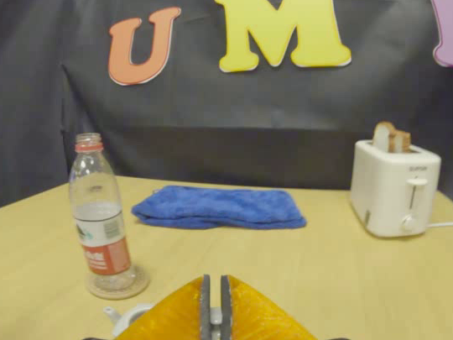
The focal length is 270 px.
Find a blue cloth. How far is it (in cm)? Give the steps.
Pixel: (178, 207)
Opposite edges: (135, 205), (299, 212)
Apparent span = sqrt((299 - 135)^2 + (212 - 205)^2) = 164 px
Real span: about 34.9 cm
Distance = focal length * real span / apparent span = 270 * 34.9 / 164 = 57.5 cm
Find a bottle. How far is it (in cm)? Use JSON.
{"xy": [118, 280], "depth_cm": 29.8}
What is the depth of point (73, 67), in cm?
96.5
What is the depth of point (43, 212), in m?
0.592
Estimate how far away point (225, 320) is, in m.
0.094
